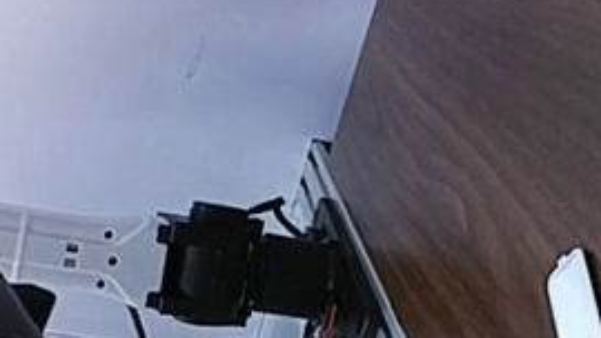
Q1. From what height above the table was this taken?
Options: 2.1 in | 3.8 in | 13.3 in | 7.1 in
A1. 7.1 in

